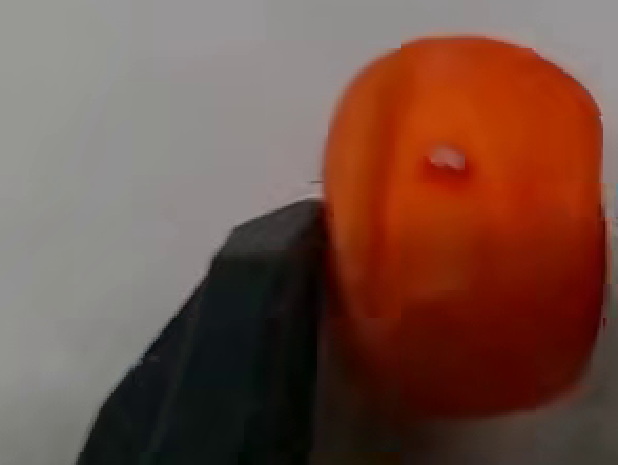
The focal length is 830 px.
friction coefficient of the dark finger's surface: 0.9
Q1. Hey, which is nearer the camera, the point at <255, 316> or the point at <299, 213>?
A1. the point at <255, 316>

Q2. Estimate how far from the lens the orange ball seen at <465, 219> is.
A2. 0.086 meters

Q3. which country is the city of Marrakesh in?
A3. Marrakesh is in Morocco.

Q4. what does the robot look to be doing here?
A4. Gripping or approaching an object

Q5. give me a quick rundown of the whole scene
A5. A rounded, glossy orange object with a small pale spot on it sits at the right of the frame. A dark, angular piece, probably a gripper finger, comes up from the bottom left next to it. The background is plain grey and the image is a bit blurry.

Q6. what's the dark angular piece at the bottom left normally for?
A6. It looks like a gripper finger, which is normally used to grasp and hold objects.

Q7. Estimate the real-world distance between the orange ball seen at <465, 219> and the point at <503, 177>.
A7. 0.006 meters

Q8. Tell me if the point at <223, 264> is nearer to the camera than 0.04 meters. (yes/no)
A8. no

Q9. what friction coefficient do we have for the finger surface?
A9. The finger surface's friction coefficient is given as 0.9.

